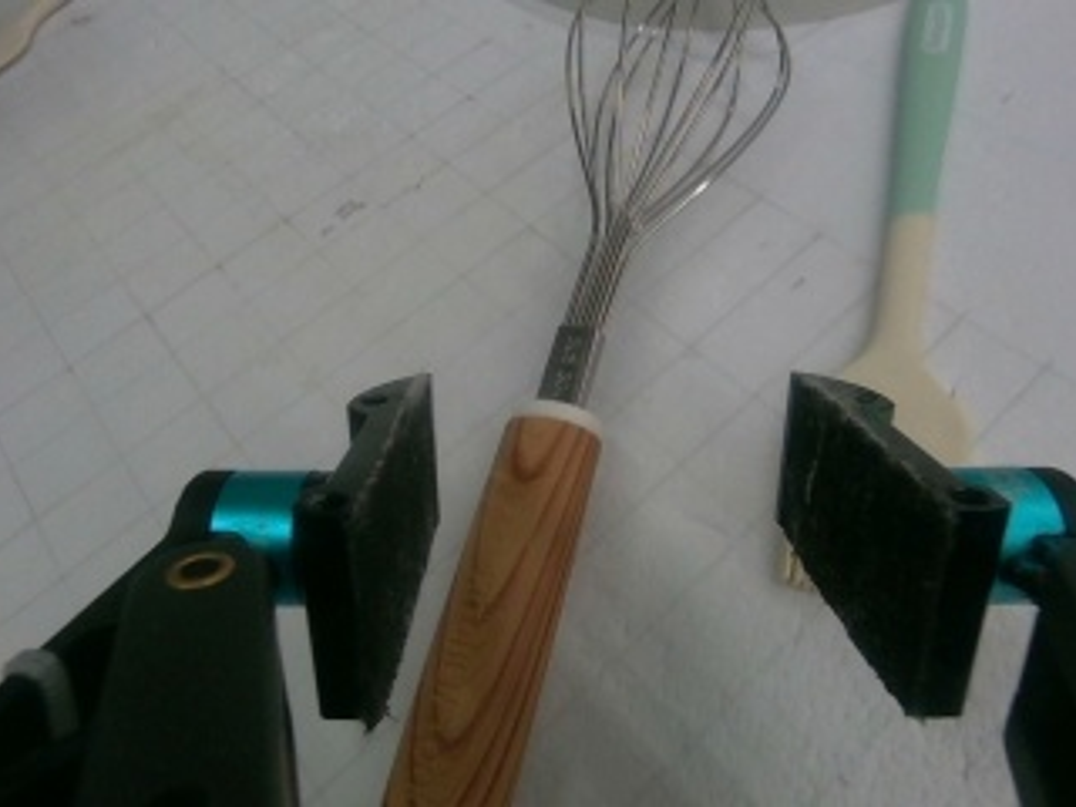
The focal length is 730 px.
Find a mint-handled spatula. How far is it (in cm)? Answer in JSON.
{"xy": [889, 368], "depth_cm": 15.3}
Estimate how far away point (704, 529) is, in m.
0.148
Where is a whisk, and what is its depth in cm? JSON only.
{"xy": [667, 119], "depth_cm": 21.4}
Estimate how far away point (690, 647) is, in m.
0.137
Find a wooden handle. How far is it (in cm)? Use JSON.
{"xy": [479, 697], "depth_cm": 12.0}
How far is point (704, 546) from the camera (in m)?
0.146
